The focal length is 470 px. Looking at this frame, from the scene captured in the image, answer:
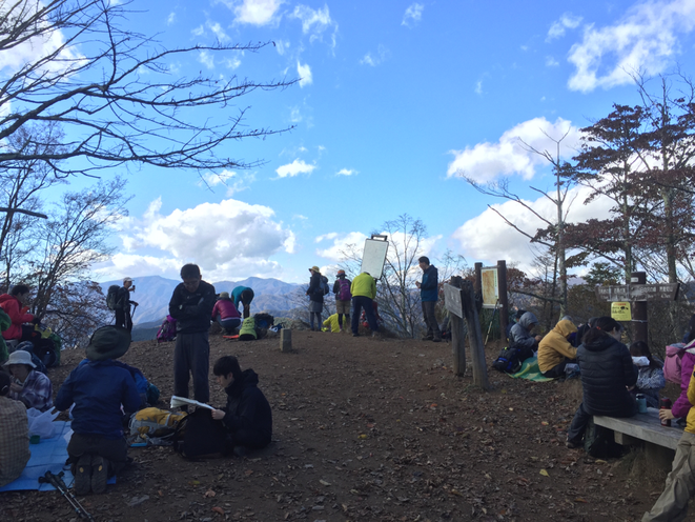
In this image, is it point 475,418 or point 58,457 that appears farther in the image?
point 475,418

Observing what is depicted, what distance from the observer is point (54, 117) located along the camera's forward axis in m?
4.08

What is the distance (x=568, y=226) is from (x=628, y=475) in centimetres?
1475

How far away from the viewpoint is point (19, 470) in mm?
4320

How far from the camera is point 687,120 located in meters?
14.4

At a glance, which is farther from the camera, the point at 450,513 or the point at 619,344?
the point at 619,344

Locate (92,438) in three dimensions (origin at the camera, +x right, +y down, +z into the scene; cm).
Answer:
(-239, 165, 435)

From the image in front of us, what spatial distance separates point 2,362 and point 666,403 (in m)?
9.42

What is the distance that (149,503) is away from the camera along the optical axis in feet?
13.5

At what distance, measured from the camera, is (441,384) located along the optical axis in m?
8.34

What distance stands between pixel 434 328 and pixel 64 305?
21.1m

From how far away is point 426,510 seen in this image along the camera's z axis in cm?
444

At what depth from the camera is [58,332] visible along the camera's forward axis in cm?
2580

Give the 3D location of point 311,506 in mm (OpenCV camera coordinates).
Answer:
(-332, 2280, 4324)

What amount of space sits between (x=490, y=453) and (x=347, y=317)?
8898mm

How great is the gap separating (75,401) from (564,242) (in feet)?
57.0

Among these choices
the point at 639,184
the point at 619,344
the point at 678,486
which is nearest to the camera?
the point at 678,486

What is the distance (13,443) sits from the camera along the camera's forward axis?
425cm

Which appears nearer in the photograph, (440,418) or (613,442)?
(613,442)

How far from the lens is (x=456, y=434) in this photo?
21.0 feet

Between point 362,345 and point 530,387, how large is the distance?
4354 millimetres

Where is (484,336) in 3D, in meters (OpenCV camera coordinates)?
(3.65, 2.01, 12.43)

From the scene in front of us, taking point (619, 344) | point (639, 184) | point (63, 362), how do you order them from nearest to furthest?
1. point (619, 344)
2. point (63, 362)
3. point (639, 184)
